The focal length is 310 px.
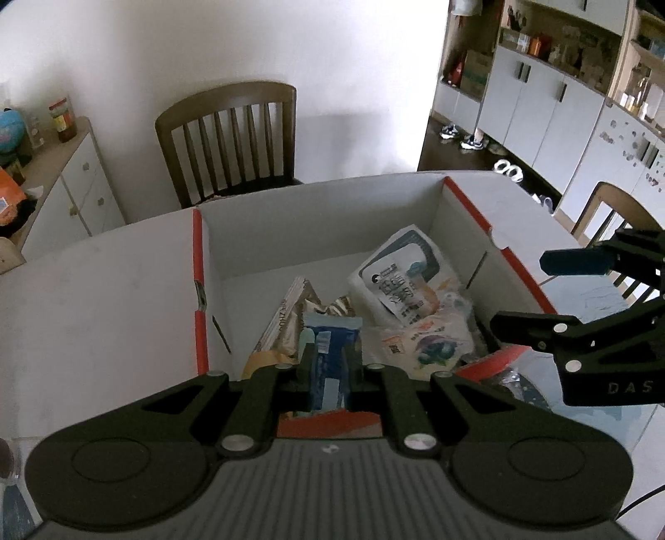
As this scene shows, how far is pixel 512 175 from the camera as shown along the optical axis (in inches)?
77.94

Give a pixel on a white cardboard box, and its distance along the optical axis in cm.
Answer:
[316,233], 33.9 cm

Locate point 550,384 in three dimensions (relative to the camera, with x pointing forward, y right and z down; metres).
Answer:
(0.274, 0.255, 0.125)

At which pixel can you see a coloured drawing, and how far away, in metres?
[424, 345], 0.240 metres

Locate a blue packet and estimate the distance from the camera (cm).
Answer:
[328,332], 25.8 cm

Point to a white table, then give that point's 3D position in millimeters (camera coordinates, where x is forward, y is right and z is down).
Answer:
(83, 299), at (318, -324, 31)

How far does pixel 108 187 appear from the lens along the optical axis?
2.715 feet

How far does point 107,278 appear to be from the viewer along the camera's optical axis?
344mm

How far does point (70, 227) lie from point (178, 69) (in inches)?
21.89

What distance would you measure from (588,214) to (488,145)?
1895mm

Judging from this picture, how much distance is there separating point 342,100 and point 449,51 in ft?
6.880

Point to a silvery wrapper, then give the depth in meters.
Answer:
[291, 316], 0.292 meters

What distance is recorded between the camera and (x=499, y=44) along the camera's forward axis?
1.586 meters

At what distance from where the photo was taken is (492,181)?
535mm

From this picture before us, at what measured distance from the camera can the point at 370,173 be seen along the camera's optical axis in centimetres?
130.5

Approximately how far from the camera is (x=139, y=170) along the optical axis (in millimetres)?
897

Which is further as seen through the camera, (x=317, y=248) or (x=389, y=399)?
(x=317, y=248)

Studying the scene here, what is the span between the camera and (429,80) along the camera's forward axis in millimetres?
1021

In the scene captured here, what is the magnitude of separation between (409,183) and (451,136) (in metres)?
2.473

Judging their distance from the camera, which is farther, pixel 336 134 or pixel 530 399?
pixel 336 134

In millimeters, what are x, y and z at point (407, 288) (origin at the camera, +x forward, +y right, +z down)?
(294, 77, 12)

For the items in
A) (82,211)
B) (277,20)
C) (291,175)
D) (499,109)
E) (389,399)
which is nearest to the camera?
(389,399)

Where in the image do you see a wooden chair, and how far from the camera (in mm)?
(233, 137), 916 mm
